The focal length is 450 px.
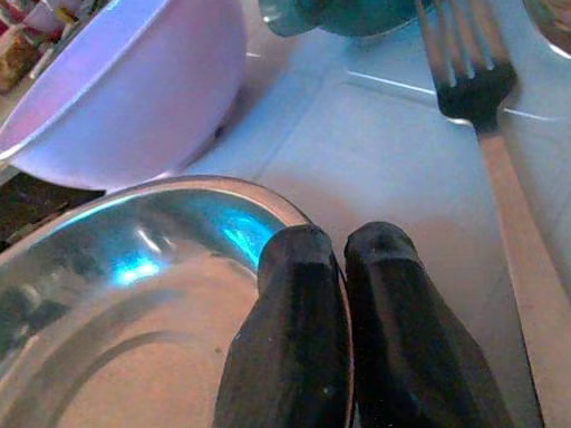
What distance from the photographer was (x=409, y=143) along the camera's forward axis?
14.9 cm

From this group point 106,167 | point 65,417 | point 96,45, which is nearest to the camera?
point 65,417

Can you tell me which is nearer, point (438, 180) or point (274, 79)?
point (438, 180)

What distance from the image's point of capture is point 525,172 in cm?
11.5

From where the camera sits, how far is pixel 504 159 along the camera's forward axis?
0.381 ft

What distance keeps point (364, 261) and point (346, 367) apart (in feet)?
0.075

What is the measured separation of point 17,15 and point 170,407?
1068mm

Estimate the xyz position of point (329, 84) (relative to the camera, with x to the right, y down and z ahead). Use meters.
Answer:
(0.020, -0.058, 0.200)

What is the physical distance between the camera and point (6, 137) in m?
0.227

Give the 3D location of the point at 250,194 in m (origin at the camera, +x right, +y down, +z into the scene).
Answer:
(-0.010, -0.006, 0.129)

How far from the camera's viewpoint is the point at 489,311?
0.100 m

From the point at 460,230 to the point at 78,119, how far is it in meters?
0.140

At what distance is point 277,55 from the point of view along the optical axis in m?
0.244

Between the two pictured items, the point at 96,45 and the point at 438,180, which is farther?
the point at 96,45

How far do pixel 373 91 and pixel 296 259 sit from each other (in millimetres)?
117

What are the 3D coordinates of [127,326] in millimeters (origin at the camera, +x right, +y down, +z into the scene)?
(-57, 41, 165)

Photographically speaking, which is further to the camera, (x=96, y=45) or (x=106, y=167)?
(x=96, y=45)

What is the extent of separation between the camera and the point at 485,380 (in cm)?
6.1

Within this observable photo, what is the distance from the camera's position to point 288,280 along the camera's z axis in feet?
0.245

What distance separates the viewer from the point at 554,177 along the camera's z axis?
0.109m

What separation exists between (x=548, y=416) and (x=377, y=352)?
40mm

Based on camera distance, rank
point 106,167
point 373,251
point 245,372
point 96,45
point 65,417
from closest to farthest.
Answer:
point 245,372 < point 373,251 < point 65,417 < point 106,167 < point 96,45

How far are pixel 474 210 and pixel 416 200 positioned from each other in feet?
0.063
